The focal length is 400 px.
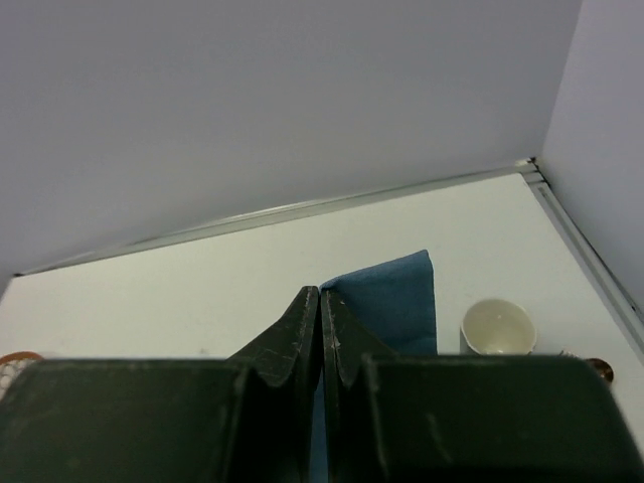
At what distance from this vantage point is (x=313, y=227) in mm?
774

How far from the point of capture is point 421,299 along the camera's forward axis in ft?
0.556

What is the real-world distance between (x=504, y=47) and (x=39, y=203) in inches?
34.20

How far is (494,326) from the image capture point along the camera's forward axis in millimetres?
479

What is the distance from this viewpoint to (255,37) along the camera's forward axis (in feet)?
1.837

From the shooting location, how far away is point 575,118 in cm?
64.6

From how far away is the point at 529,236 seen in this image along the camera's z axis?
2.165ft

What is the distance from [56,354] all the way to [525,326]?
764 mm

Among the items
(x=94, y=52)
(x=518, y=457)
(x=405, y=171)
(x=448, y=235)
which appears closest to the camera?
(x=518, y=457)

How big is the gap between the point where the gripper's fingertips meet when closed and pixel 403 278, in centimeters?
4.0

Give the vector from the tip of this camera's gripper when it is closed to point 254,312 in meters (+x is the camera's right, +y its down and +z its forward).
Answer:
(-0.110, 0.103, 0.527)

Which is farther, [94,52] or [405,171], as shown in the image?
[405,171]

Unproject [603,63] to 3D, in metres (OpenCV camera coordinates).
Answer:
(0.404, -0.250, 0.556)

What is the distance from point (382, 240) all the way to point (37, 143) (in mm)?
611

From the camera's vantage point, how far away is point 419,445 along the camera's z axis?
3.3 cm

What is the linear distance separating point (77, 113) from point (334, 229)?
0.470m

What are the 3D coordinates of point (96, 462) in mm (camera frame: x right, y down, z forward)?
(-16, 16, 29)

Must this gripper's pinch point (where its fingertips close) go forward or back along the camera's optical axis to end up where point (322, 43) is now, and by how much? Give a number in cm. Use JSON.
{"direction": "forward", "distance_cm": 42.8}

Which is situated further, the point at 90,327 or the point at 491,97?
the point at 90,327

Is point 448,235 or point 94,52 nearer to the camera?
point 94,52

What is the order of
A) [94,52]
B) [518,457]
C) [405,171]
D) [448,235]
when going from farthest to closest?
1. [405,171]
2. [448,235]
3. [94,52]
4. [518,457]

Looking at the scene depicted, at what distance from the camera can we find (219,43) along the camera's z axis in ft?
1.841

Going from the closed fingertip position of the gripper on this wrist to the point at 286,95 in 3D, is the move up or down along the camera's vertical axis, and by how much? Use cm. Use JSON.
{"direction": "up", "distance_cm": 25.3}

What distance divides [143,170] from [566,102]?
0.748 metres

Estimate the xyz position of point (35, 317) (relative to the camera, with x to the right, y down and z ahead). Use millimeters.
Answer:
(-560, 153, 776)

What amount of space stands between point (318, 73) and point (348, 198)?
272 millimetres

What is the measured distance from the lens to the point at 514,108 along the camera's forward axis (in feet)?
2.267
